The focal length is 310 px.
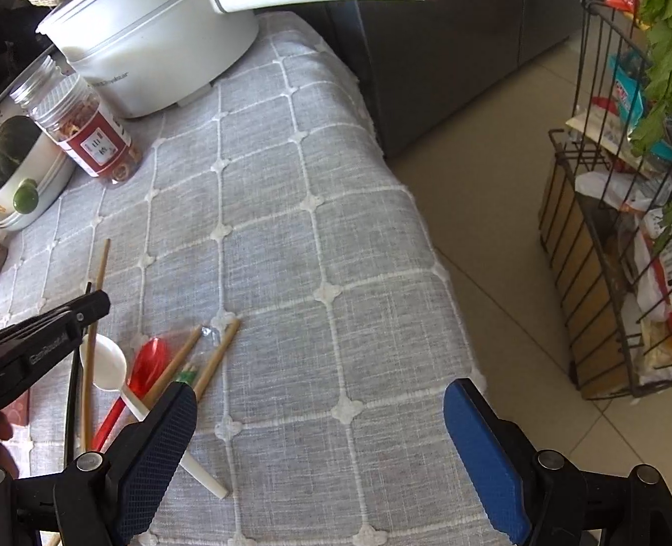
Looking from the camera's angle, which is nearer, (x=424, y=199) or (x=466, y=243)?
(x=466, y=243)

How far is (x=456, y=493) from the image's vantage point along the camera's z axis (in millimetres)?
154

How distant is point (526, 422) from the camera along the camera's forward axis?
1.401 ft

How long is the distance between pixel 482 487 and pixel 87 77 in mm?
455

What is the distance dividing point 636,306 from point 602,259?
0.070 m

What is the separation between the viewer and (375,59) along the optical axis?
44.7cm

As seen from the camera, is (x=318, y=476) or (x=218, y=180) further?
(x=218, y=180)

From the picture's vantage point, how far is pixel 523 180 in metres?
0.585

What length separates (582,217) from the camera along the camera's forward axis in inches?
13.24

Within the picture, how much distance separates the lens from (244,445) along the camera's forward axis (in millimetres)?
192

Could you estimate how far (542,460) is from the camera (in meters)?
0.069

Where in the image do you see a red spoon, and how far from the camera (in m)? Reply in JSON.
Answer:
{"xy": [145, 369], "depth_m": 0.223}

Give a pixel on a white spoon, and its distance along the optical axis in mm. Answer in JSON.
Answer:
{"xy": [108, 367], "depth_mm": 235}

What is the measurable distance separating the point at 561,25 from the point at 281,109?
3.054 feet

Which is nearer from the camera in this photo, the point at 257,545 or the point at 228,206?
the point at 257,545

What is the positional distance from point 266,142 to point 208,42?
152 mm

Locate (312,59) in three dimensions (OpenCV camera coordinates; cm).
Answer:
(-2.3, -22.8, 34.6)

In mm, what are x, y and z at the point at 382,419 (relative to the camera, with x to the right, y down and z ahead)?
(25, 76, 182)

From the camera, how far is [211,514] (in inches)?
6.85
